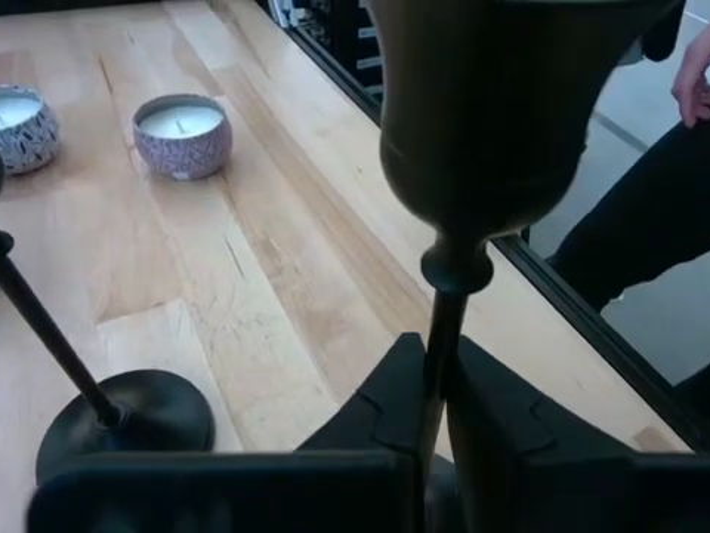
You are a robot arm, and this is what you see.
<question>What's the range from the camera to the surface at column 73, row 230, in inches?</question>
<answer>about 12.9 inches</answer>
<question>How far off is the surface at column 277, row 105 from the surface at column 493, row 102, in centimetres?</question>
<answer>about 41.7 centimetres</answer>
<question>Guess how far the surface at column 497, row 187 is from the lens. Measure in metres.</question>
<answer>about 0.069 metres</answer>
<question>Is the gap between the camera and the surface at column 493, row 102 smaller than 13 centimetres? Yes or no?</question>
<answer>yes</answer>
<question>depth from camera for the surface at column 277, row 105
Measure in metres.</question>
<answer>about 0.448 metres</answer>
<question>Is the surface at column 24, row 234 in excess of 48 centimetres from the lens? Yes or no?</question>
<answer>no</answer>
